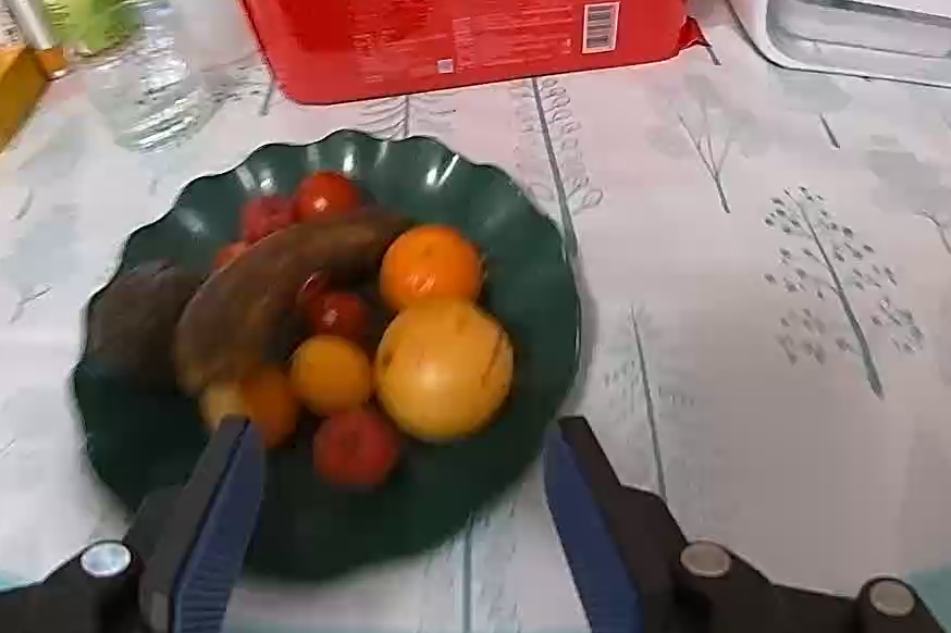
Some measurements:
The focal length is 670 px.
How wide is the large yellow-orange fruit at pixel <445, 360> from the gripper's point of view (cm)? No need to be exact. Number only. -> 5
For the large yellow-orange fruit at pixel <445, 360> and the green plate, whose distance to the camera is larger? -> green plate
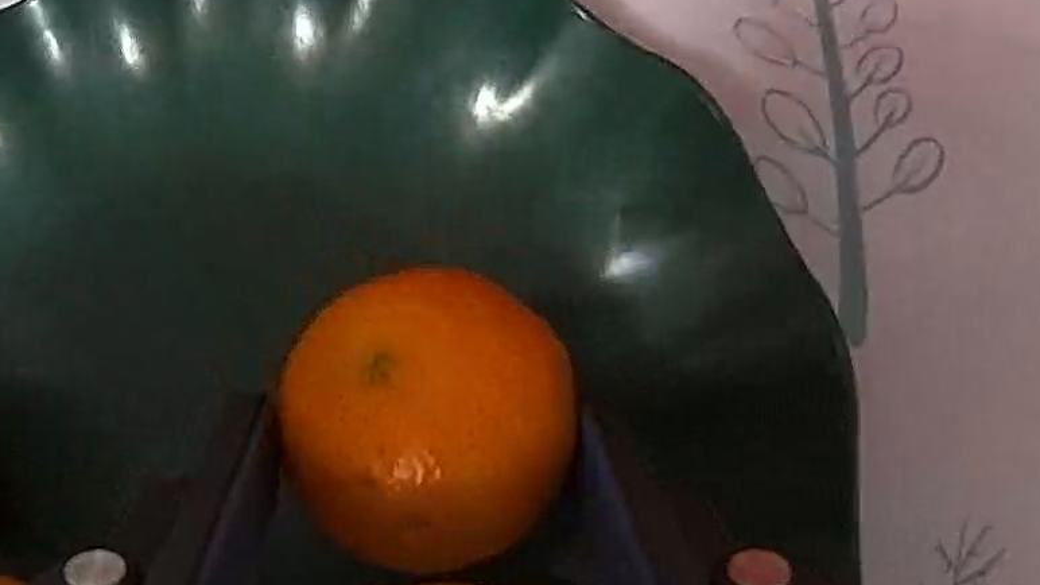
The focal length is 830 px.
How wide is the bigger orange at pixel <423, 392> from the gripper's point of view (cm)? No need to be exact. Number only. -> 4
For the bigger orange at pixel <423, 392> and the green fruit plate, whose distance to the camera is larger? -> green fruit plate
